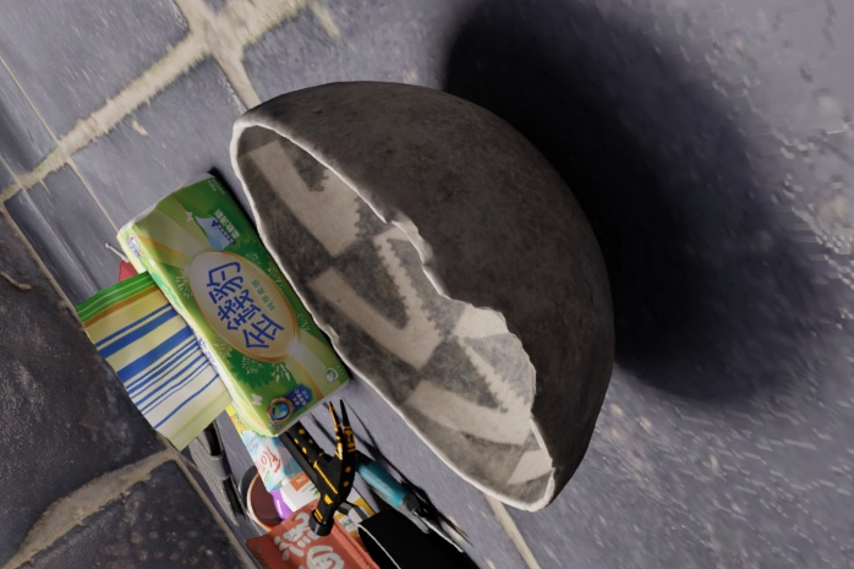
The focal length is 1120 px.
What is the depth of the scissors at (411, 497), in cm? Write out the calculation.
Edge pixels: (358, 461), (467, 547)
Physical size across the view ≈ 11.3 cm
Size in pixels = √((467 - 358)² + (547 - 461)²) = 139 px
Depth = focal length × physical size / size in pixels = 1120 × 11.3 / 139 = 91.1 cm
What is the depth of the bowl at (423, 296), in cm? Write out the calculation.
Edge pixels: (271, 98), (554, 499)
Physical size across the view ≈ 18.2 cm
Size in pixels = √((554 - 271)² + (499 - 98)²) = 491 px
Depth = focal length × physical size / size in pixels = 1120 × 18.2 / 491 = 41.5 cm
